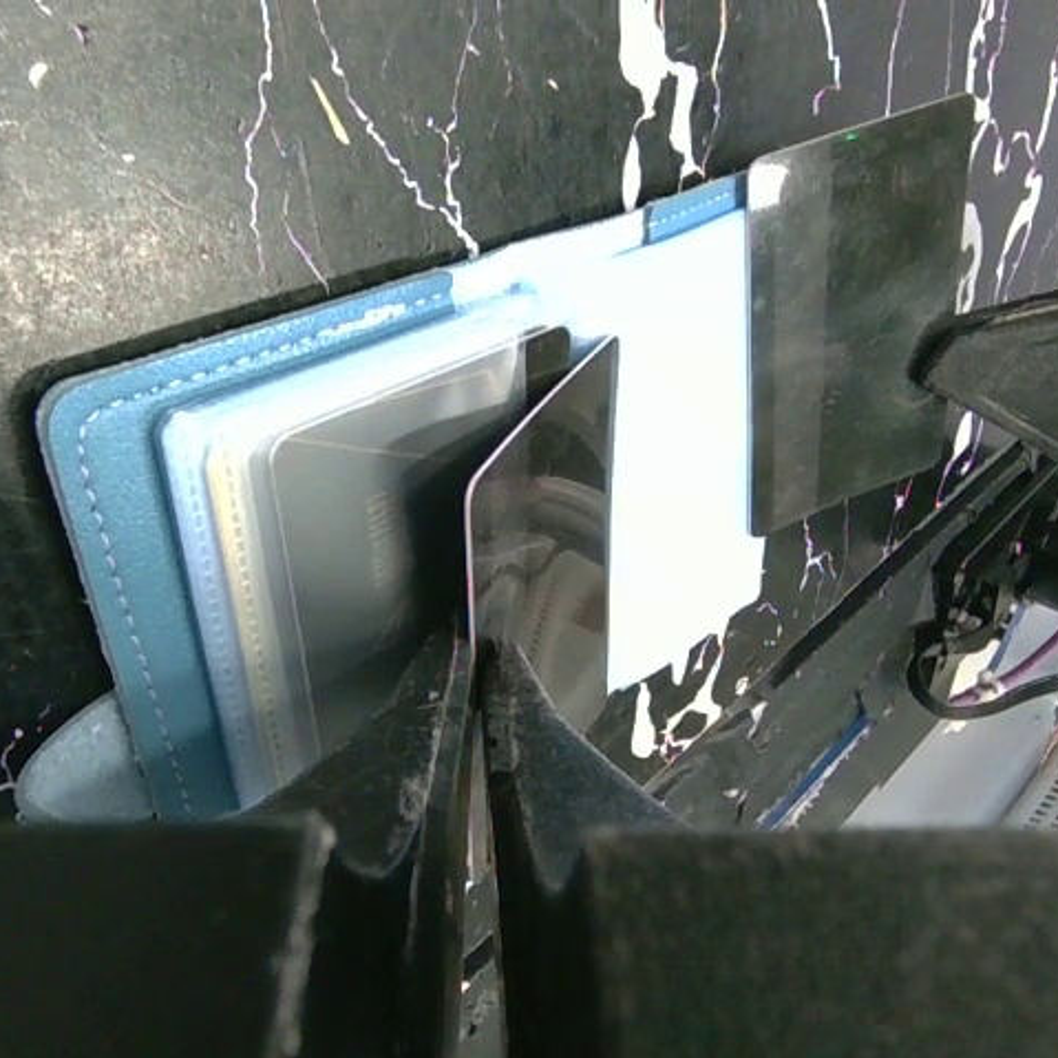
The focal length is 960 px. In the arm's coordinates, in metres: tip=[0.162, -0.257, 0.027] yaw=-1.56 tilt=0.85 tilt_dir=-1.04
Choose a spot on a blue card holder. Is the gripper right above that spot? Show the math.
Blue card holder: at (573, 270)
Going straight down, the gripper lands at: (410, 616)
Gap right in the image ≈ 0.033 m
Gap up in the image ≈ 0.053 m
Image right, in the arm's axes = (cos(yaw), sin(yaw)) = (cos(-1.56), sin(-1.56)) = (0.011, -1.000)
Image up, in the arm's axes = (-sin(yaw), cos(yaw)) = (1.000, 0.011)
Move = gap right · image right + gap up · image up = 0.033 · (0.011, -1.000) + 0.053 · (1.000, 0.011) = (0.053, -0.032) m
New position = tip + move = (0.162, -0.257) + (0.053, -0.032) = (0.215, -0.289) m
Distance to move = √(0.053² + (-0.032)²) = 0.062 m
Lined up (within 0.02 m)? 0.062 ≥ 0.02, so no
